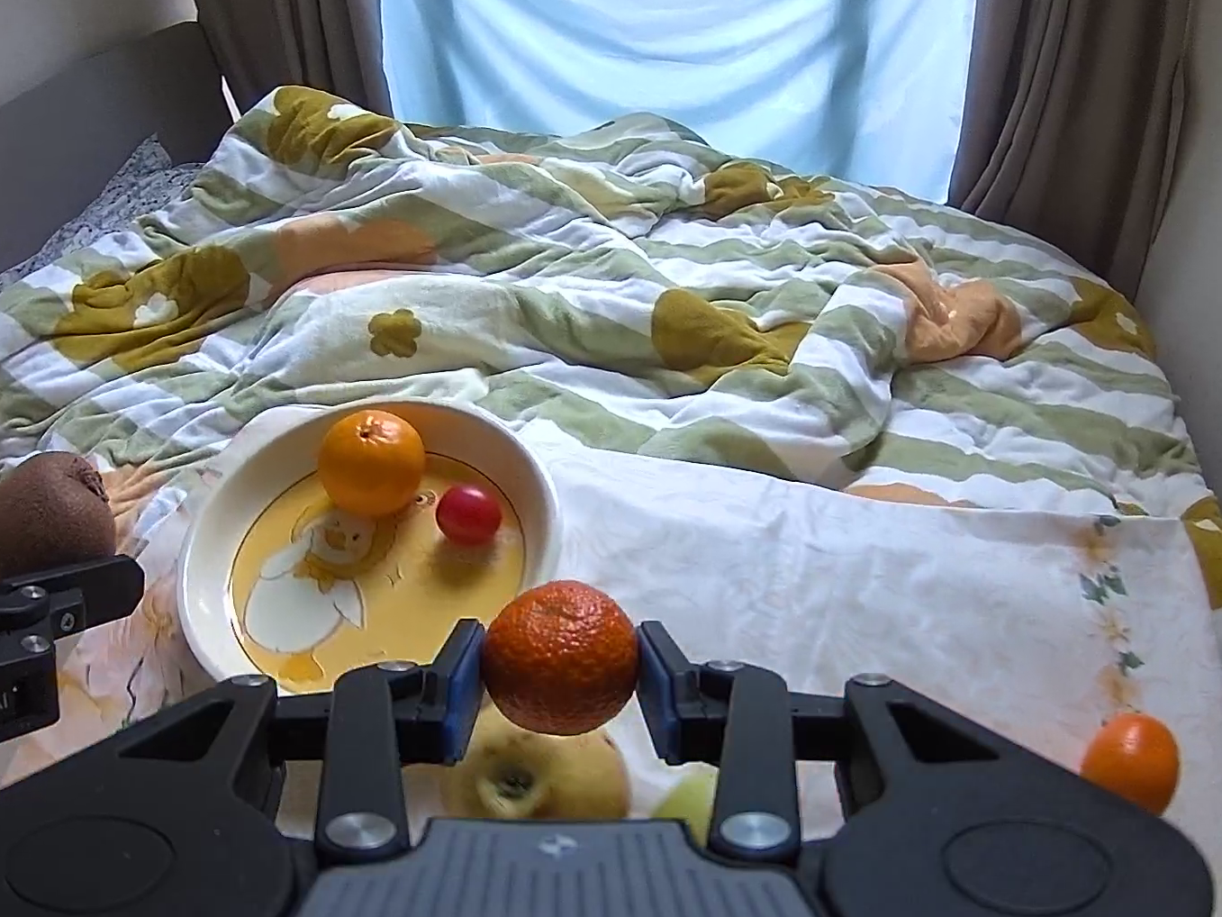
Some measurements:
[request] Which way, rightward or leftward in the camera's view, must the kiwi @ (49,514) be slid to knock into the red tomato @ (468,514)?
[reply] rightward
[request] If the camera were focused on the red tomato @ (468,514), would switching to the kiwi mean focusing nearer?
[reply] yes
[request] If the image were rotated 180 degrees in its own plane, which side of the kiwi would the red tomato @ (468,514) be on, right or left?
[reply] left
